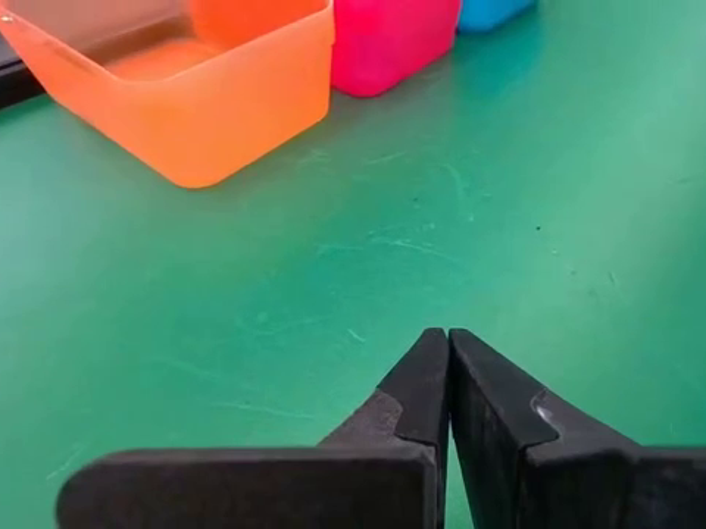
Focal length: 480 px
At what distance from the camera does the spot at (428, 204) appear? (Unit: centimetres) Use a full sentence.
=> The distance between the lens and the spot at (428, 204) is 27.6 centimetres.
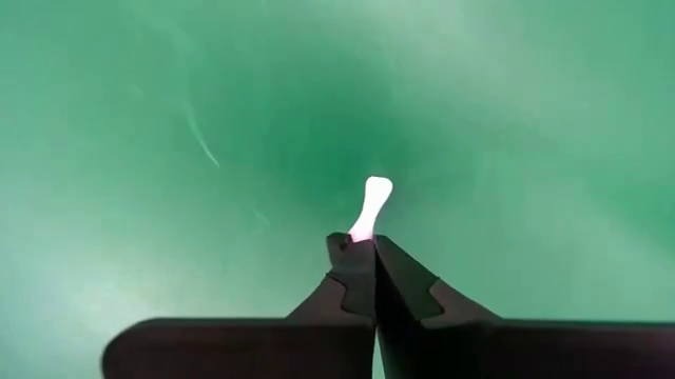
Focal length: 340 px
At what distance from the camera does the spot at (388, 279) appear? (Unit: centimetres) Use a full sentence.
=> The distance between the lens and the spot at (388, 279) is 7.5 centimetres.
